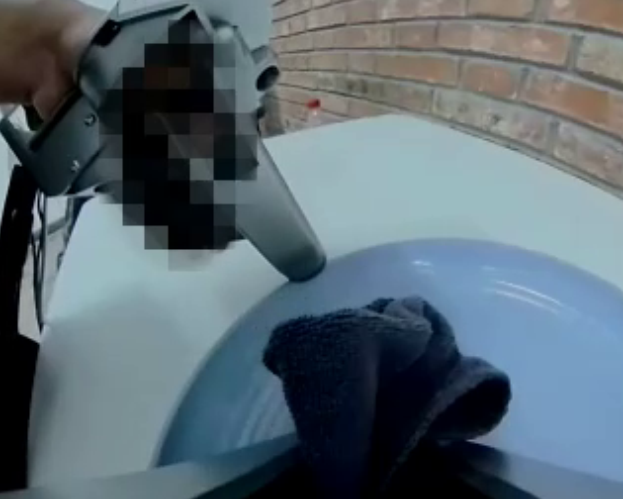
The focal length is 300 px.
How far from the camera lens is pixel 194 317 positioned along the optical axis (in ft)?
0.657

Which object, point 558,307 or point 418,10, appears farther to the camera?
point 418,10

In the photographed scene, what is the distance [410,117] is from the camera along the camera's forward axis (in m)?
0.554

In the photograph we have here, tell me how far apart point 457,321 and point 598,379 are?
0.087 metres

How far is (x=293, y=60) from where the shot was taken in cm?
95.0

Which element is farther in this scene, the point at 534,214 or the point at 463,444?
the point at 534,214

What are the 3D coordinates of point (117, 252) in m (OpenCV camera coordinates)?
(-0.195, 0.000, 0.285)

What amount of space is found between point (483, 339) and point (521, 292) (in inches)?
1.63

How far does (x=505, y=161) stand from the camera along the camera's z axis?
1.158ft

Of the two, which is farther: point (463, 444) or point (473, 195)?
point (473, 195)

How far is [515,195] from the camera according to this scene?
0.921 ft

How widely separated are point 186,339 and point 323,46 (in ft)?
2.814

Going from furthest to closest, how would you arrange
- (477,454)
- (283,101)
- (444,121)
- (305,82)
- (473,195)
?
(283,101)
(305,82)
(444,121)
(473,195)
(477,454)

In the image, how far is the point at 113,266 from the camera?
267 mm

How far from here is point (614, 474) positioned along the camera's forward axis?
0.068 m

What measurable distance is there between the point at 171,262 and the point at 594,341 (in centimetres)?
31.5

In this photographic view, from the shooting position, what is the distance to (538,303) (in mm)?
145

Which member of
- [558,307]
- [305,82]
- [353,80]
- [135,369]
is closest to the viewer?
[558,307]

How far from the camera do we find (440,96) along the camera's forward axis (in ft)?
1.580

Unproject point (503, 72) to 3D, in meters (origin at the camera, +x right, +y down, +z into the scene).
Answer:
(0.269, -0.271, 0.355)

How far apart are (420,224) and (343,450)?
0.221m

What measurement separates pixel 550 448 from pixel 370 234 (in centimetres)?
20.2

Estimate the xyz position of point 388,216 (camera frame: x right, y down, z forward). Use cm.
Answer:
(7.1, -3.2, 27.4)
